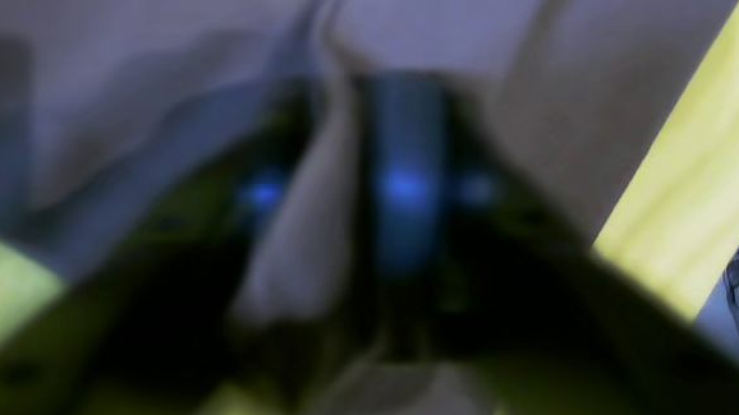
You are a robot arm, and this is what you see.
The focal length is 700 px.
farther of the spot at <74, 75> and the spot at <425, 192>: spot at <74, 75>
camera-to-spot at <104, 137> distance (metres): 0.12
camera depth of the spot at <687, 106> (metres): 0.22
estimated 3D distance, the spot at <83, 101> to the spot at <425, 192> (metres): 0.06
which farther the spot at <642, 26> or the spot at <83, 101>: spot at <642, 26>
